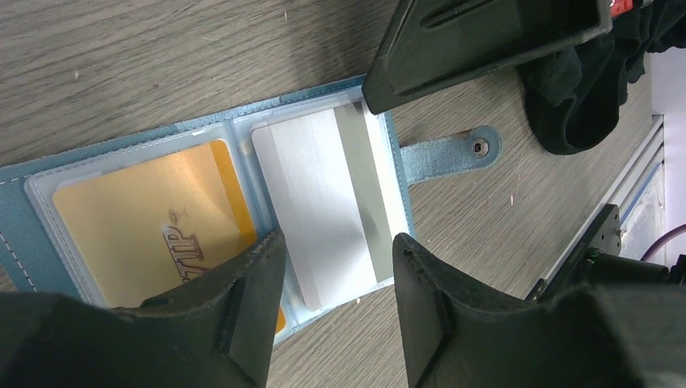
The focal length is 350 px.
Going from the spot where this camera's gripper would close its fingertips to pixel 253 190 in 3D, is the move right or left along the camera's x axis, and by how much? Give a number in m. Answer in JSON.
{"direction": "left", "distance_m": 0.033}

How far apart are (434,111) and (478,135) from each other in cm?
4.6

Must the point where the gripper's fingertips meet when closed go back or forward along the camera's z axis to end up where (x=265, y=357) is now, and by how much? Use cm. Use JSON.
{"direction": "back", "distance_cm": 3.9}

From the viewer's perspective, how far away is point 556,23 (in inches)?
4.47

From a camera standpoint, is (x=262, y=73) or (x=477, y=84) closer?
(x=262, y=73)

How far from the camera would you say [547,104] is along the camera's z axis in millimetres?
251

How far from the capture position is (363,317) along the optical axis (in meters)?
0.192

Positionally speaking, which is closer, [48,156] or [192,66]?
[48,156]

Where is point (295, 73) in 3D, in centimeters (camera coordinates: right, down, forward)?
(-2.0, -5.3, 15.1)

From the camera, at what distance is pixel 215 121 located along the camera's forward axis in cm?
13.2

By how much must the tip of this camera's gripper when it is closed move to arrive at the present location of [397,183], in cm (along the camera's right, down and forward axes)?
(3.0, -2.5, 2.8)

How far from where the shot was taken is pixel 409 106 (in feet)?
0.640

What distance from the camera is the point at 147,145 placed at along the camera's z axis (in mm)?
118

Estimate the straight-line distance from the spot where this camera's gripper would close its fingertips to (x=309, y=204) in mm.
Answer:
19

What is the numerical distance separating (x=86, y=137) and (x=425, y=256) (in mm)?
114

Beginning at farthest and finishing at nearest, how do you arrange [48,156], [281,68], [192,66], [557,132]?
1. [557,132]
2. [281,68]
3. [192,66]
4. [48,156]

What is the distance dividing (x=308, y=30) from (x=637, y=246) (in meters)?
0.553

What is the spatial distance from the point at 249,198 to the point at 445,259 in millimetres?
145

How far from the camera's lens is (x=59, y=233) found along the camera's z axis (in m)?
0.107

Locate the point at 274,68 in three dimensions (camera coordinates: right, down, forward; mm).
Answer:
(-28, -53, 145)

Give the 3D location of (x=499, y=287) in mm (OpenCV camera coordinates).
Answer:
(125, 72, 276)

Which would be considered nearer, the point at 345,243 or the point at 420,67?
the point at 420,67

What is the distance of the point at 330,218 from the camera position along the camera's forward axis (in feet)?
0.520

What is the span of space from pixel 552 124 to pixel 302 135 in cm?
20.8

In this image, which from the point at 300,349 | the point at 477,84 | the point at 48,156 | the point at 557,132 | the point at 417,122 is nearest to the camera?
the point at 48,156

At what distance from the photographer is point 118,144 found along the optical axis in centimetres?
11.5

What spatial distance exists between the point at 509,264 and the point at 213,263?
0.240m
